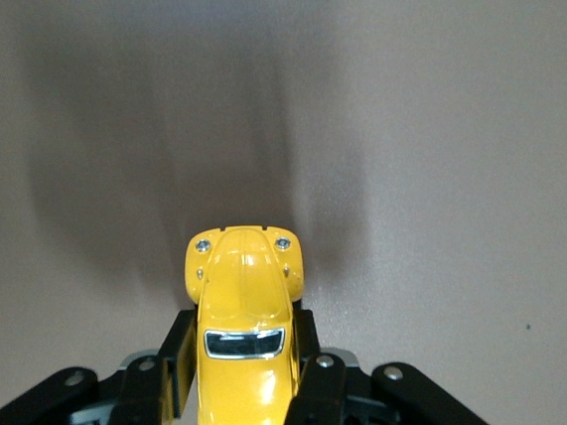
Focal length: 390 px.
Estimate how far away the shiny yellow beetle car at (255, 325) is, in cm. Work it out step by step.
Actual span ≈ 3.3 cm
Endpoints: (198, 325), (292, 325)
Span in pixels = 292 - 198 = 94 px
Distance = focal length * actual span / span in pixels = 390 * 3.3 / 94 = 13.7 cm
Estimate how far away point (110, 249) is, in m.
0.163
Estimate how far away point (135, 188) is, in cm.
15.9
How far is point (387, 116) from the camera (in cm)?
15.6
